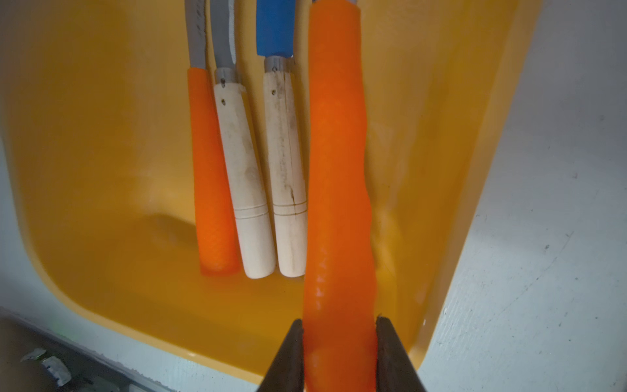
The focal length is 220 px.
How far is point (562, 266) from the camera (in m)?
0.142
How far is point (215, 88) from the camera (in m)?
0.148
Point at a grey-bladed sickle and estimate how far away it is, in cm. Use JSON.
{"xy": [199, 56], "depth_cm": 15.3}
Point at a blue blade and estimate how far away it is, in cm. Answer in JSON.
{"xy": [281, 33], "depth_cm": 13.7}
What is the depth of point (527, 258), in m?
0.145
